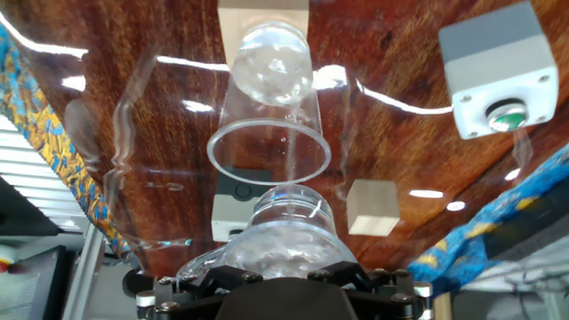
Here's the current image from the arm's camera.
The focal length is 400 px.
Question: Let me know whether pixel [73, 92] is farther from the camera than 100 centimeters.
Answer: No

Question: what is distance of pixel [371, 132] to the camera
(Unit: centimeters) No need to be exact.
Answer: 48 centimeters

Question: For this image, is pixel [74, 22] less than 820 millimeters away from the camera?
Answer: Yes

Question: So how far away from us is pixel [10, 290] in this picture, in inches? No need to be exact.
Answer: 32 inches

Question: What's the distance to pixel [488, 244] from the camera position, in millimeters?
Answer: 749 millimeters

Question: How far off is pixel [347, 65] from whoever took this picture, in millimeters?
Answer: 387 millimeters

